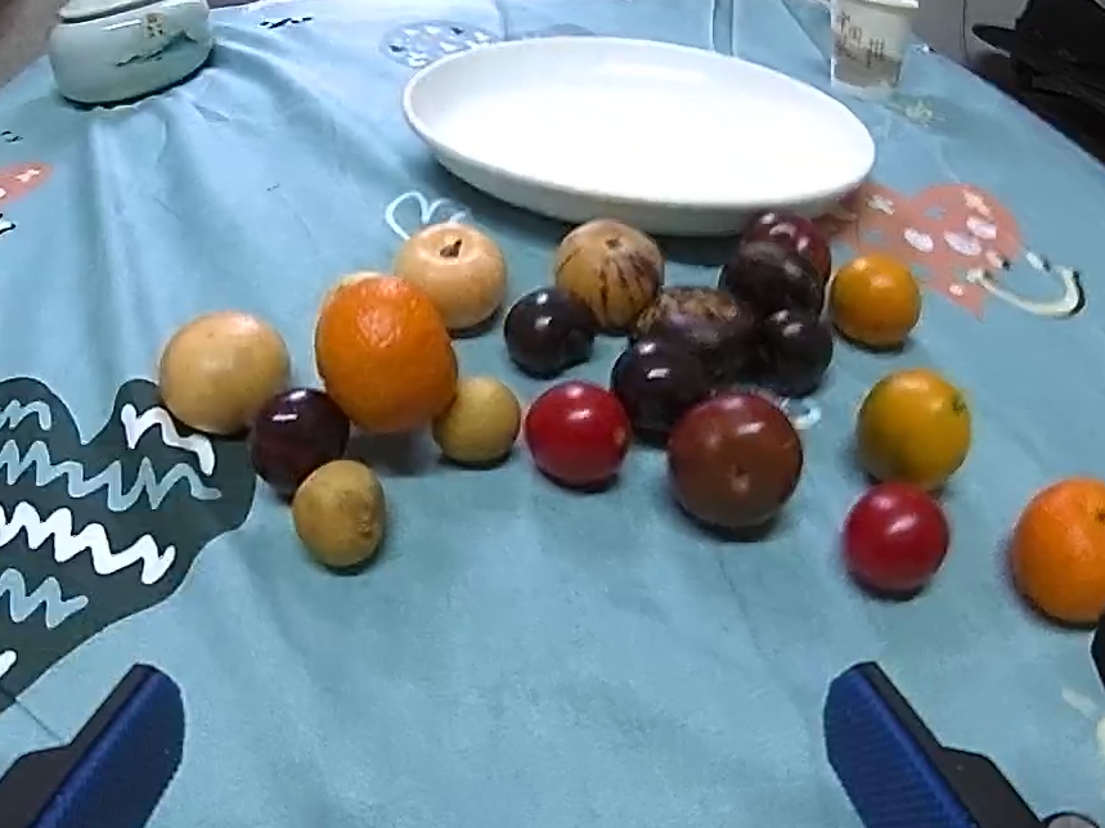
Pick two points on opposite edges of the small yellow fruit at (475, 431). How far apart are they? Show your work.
Real size ~ 2.8 cm
Edges: (455, 462), (505, 385)
Size in pixels = sqrt((505 - 455)**2 + (462 - 385)**2) = 92 px
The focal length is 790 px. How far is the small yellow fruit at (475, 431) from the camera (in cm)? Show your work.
Depth = focal length * real size / size in pixels = 790 * 2.8 / 92 = 24.0 cm
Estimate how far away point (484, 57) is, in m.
0.455
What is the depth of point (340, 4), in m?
0.659
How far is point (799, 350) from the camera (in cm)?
26.0
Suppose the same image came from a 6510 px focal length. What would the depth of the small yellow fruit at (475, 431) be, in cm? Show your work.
Depth = focal length * real size / size in pixels = 6510 * 2.8 / 92 = 198.1 cm
